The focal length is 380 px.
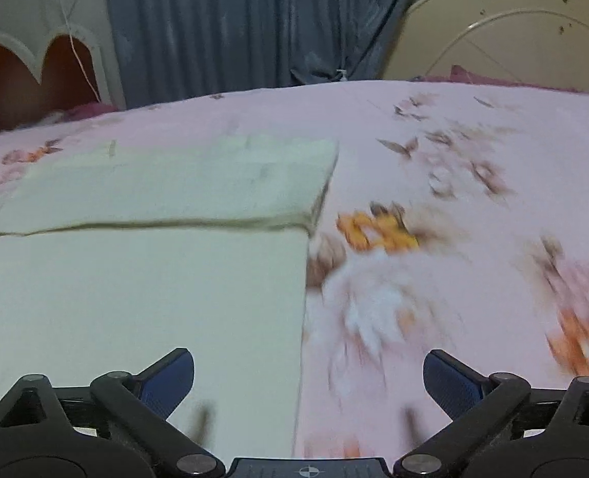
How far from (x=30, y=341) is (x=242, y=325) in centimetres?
16.4

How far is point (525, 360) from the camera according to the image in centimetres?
18.7

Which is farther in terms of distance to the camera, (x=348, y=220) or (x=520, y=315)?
(x=348, y=220)

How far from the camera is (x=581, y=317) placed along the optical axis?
20.3 cm

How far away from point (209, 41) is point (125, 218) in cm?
142.4

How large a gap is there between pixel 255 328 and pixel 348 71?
1.506 metres

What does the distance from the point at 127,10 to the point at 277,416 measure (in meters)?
1.756

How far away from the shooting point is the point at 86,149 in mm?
482

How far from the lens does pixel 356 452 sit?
161 mm

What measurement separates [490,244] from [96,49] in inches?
72.75

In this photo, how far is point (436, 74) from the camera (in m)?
1.523

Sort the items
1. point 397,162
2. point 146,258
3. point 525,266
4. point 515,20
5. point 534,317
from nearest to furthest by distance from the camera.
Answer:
point 534,317, point 525,266, point 146,258, point 397,162, point 515,20

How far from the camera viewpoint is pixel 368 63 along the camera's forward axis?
4.854ft

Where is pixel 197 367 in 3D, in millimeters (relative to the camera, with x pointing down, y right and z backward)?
(73, -56, -205)

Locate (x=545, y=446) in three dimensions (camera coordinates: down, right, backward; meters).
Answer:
(0.037, 0.045, -0.050)

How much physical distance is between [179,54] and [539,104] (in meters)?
1.446

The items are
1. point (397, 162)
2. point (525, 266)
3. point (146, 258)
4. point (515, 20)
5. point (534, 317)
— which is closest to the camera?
point (534, 317)

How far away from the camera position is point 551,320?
20.6 cm

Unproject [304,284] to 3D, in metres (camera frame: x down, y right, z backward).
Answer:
(0.030, 0.007, -0.255)

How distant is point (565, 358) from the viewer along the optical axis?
0.182 m

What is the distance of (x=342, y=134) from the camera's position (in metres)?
0.443

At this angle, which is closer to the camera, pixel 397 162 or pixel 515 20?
pixel 397 162
